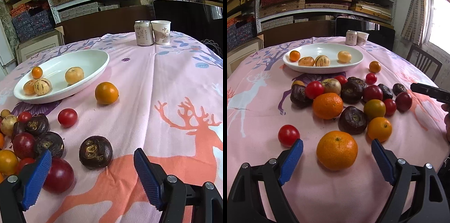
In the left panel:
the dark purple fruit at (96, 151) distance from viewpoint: 15 centimetres
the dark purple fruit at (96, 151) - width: 4 centimetres
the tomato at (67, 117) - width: 3 centimetres
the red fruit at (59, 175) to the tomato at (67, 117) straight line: 10 centimetres
